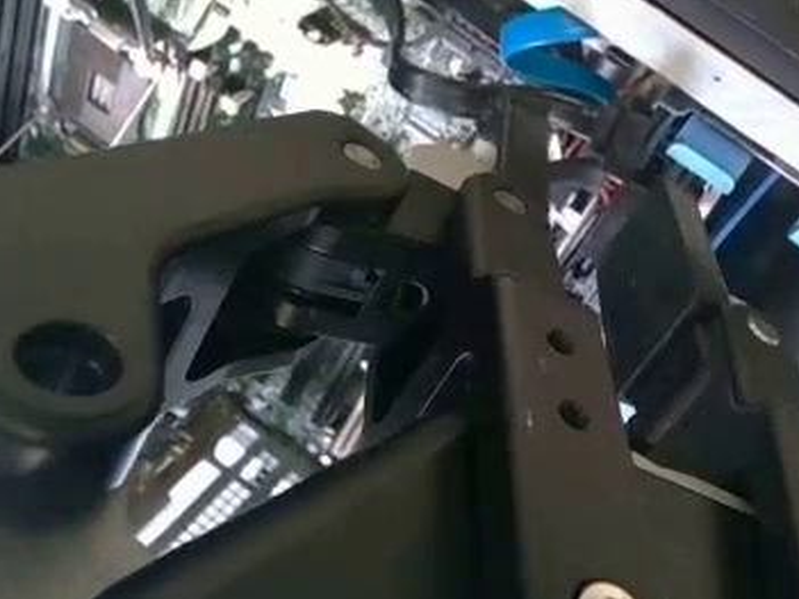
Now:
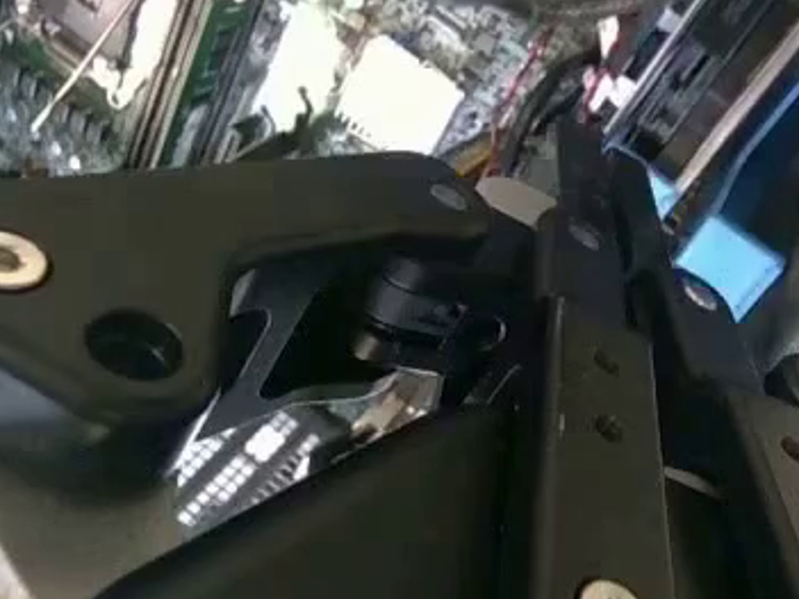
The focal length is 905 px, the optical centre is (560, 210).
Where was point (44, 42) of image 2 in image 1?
[64, 138]
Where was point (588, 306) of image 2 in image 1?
on the gripper
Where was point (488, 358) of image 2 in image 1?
on the gripper
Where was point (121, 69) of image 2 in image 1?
hidden
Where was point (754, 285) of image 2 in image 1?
hidden
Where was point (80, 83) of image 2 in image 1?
hidden
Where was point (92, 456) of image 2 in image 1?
on the gripper
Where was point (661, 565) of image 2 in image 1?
on the gripper
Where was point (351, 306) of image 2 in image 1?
on the gripper
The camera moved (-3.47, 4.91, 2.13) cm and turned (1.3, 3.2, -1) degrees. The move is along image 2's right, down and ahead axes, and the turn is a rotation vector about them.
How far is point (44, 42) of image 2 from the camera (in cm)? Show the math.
Match in image 1: (64, 138)
Lens distortion: small
Without the rotation = (64, 138) rotated by (-1.3, -3.2, 1) degrees = (-2, 147)
Disparity in y = 147 - 42 = 105 px
Pixels from centre = 147 - 210 = -63 px
Depth = (focal length * move down - pixels from centre * move ahead) / disparity = (905 * 4.91 - (-63) * 2.13) / 105 = (4443.55 - (-134.19)) / 105 = 4577.74 / 105 = 43.6 cm
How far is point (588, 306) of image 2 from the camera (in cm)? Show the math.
Match in image 1: it moves with the camera, so can't triangulate
Depth by eye: about 10.5 cm
